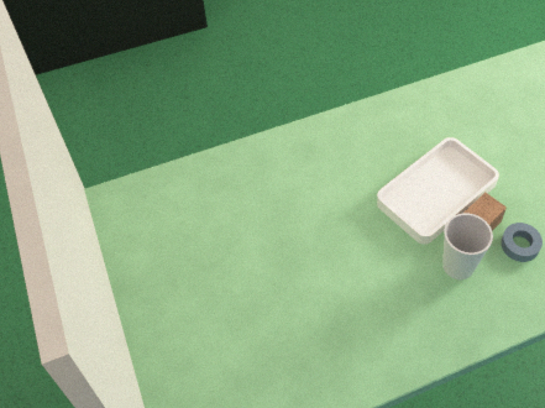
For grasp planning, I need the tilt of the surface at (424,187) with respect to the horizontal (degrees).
about 0°
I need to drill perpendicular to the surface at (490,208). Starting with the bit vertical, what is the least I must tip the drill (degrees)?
about 0°
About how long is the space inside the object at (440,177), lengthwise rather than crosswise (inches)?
about 7 inches
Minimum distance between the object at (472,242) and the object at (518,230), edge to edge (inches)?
about 2 inches
